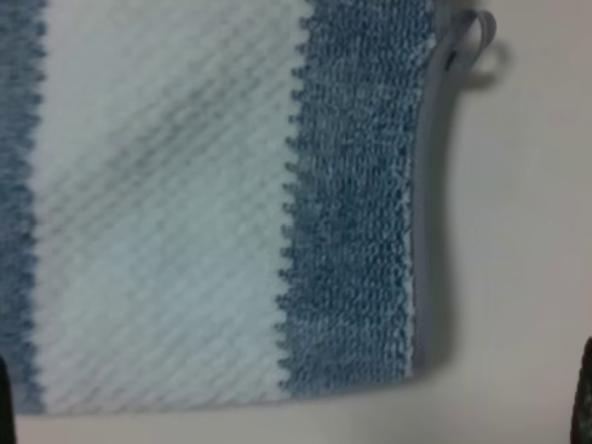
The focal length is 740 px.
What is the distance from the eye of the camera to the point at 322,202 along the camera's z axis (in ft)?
0.858

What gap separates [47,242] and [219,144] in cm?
6.9

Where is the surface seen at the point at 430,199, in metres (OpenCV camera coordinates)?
(0.053, -0.009, 0.294)

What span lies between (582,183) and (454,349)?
8.3cm

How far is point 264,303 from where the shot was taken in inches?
10.19

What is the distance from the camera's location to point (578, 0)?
0.285 metres

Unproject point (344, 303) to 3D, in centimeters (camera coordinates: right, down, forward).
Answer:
(1.7, 2.8, 25.5)

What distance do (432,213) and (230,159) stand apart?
0.289ft

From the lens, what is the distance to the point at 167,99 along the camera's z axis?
0.250 m

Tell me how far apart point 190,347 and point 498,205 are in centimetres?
13.2

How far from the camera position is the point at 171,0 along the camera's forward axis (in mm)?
246

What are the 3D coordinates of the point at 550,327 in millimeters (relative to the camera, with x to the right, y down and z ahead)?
(103, 43, 305)

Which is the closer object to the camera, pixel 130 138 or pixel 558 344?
pixel 130 138

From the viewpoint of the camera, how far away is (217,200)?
258mm

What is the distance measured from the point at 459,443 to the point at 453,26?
16.9 centimetres

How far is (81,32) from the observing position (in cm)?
25.4

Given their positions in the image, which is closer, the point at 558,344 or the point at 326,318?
the point at 326,318

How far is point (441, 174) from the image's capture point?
0.960 feet

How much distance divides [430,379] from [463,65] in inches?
4.98

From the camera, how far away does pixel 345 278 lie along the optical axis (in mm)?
257
